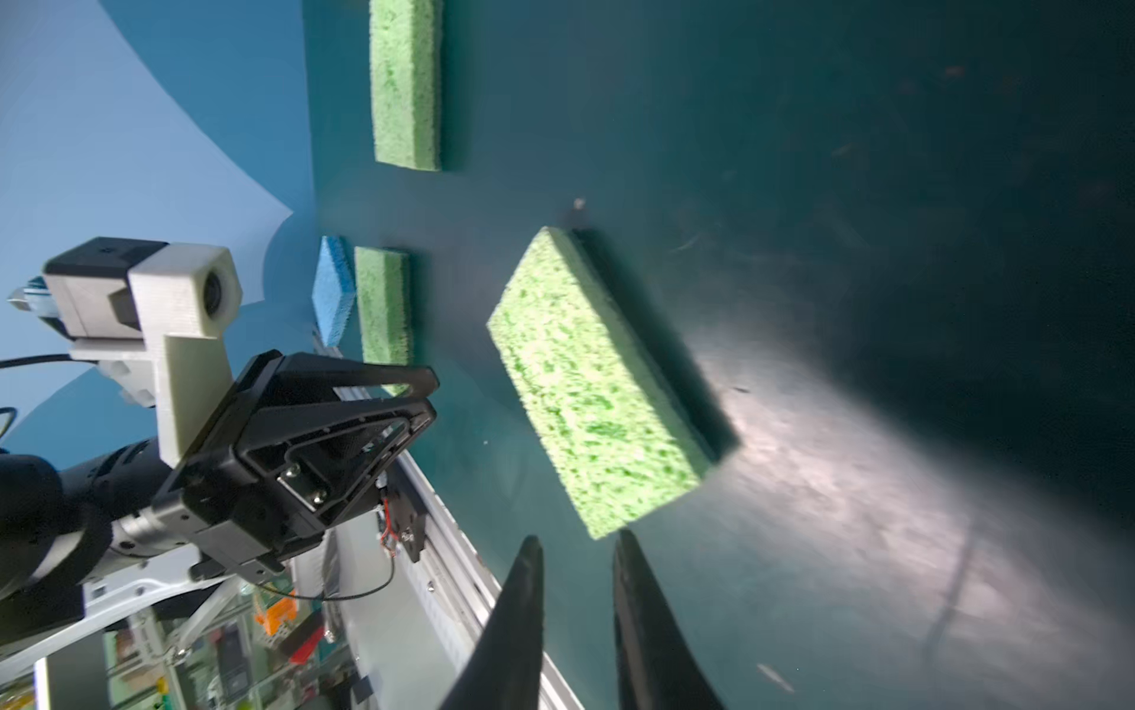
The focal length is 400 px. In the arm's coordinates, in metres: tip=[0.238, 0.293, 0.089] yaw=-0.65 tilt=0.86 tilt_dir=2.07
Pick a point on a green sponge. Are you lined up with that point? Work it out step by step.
Green sponge: at (624, 449)
Where the gripper would land, going straight down: (703, 460)
Offset right in the image ≈ -0.031 m
Offset up in the image ≈ -0.004 m
Image right, in the arm's axes = (cos(yaw), sin(yaw)) = (cos(-0.65), sin(-0.65)) = (0.796, -0.605)
Image up, in the arm's axes = (-sin(yaw), cos(yaw)) = (0.605, 0.796)
Move = offset right × image right + offset up × image up = -0.031 × (0.796, -0.605) + (-0.004) × (0.605, 0.796) = (-0.027, 0.016) m
New position = tip + move = (0.238, 0.293) + (-0.027, 0.016) = (0.211, 0.309) m
Length of the move = √((-0.027)² + 0.016²) = 0.031 m
Lined up (within 0.02 m)? 0.031 ≥ 0.02, so no
